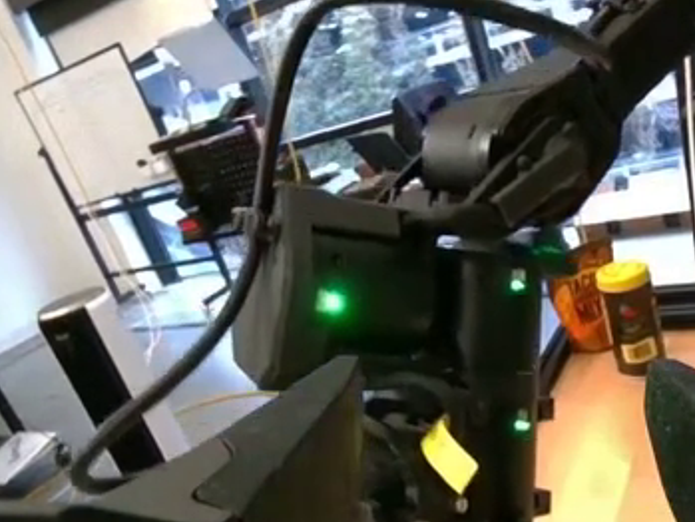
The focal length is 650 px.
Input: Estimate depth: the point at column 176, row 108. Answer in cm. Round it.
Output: 388 cm
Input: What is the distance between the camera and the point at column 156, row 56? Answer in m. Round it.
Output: 3.85 m
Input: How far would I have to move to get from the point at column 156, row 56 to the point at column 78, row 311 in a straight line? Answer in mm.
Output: 2707 mm
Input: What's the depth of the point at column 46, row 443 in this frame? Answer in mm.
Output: 2900 mm
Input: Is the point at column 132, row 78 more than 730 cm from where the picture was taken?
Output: no
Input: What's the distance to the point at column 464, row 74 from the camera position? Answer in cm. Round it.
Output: 345 cm
